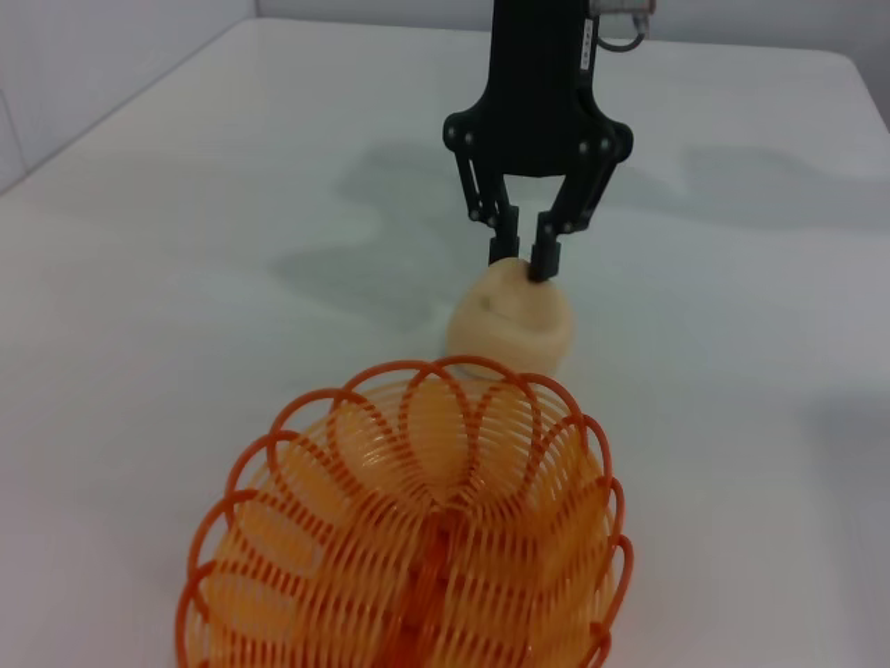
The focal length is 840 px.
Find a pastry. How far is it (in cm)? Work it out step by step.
Position in the image: (513, 322)
Edge pixels: (503, 364), (526, 262)
Size in pixels = sqrt((526 - 503)^2 + (364 - 262)^2) = 105 px
Real size ≈ 5.3 cm
Depth = focal length * real size / size in pixels = 840 * 5.3 / 105 = 42.4 cm
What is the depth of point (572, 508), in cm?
34.9
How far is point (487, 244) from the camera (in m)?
0.531
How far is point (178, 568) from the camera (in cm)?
33.9
